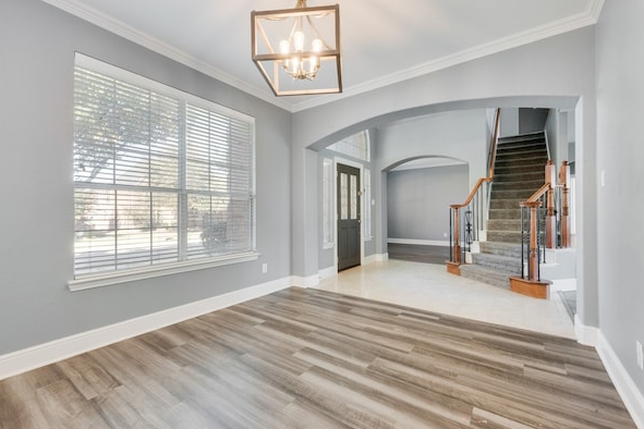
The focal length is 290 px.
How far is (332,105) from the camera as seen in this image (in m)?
4.18

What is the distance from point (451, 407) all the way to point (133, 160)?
320 centimetres

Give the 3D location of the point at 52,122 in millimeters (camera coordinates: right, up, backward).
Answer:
(-2140, 733, -2266)

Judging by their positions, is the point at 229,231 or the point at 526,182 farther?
the point at 526,182

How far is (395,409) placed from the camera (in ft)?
5.68

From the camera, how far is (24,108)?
2.14 metres

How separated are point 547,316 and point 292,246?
3310 millimetres

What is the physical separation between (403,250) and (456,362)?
6463mm

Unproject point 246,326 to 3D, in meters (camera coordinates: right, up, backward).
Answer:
(-0.78, -1.14, -3.01)

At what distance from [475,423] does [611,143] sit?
2.13 m

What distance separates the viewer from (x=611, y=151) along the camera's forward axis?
2.11m

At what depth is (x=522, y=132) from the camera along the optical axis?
28.3 feet

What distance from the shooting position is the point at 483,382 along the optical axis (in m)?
2.00

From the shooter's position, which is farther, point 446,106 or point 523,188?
point 523,188

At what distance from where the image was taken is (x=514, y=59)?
2.88m

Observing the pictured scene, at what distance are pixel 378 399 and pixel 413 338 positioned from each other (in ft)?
3.31

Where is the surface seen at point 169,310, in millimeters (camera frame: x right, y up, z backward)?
(-1604, -1008, -3057)

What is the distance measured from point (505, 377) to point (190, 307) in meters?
2.99

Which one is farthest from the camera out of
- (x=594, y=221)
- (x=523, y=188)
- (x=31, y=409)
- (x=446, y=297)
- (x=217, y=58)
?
(x=523, y=188)

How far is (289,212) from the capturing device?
4.62m

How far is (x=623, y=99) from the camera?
1.86 metres

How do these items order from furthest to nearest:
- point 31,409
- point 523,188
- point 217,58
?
point 523,188 > point 217,58 > point 31,409

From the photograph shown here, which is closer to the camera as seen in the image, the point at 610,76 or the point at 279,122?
the point at 610,76
